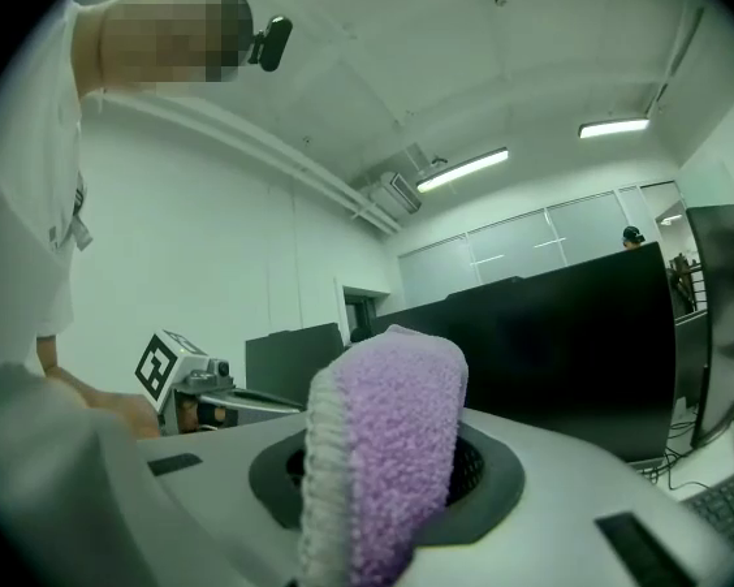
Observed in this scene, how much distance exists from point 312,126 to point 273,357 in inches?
102.98

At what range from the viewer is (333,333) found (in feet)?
1.654

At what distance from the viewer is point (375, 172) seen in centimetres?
288.7

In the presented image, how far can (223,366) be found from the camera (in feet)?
0.683

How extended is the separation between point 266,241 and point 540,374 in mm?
2037

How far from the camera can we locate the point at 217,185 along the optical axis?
141.9 cm

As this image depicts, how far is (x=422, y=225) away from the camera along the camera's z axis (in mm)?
3128

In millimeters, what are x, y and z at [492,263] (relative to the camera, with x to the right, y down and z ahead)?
(1745, -439, 2424)

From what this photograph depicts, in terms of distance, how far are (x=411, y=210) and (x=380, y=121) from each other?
1.478 m

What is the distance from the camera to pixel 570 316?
182 millimetres

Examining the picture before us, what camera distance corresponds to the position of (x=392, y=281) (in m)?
3.400

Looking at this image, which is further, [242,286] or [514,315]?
[242,286]

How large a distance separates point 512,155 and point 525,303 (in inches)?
140.05

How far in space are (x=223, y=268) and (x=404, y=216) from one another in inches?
113.99

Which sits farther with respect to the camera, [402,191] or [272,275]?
[402,191]

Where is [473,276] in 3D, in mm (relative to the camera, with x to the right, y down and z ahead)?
(1517, -257, 2587)

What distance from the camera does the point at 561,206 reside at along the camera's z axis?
183.6 cm

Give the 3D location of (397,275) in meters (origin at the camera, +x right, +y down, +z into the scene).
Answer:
(0.521, -0.316, 3.342)

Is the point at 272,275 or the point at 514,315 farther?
the point at 272,275

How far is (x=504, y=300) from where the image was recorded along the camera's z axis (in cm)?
25.5

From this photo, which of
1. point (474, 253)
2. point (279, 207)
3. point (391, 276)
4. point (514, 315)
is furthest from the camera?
point (391, 276)

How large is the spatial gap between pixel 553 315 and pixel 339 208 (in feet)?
9.813

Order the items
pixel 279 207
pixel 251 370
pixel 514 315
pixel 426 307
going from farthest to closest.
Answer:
pixel 279 207, pixel 251 370, pixel 426 307, pixel 514 315
